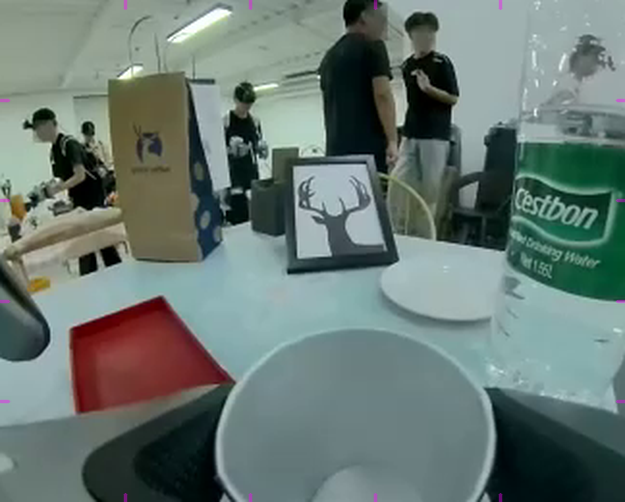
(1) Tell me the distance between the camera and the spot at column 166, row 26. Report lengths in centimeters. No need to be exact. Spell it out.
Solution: Three hundred nine centimetres.
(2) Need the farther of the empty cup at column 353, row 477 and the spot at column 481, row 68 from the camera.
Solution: The spot at column 481, row 68.
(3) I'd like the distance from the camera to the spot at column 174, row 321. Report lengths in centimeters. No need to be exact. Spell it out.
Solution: Twenty-eight centimetres.
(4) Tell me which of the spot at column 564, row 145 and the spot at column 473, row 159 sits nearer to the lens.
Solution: The spot at column 564, row 145.
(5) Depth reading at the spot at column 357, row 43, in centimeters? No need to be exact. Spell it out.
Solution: One hundred fifteen centimetres.
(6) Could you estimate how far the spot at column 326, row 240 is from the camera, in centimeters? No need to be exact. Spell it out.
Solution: Forty centimetres.
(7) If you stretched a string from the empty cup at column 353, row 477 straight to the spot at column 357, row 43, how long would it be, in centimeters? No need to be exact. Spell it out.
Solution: One hundred forty-eight centimetres.
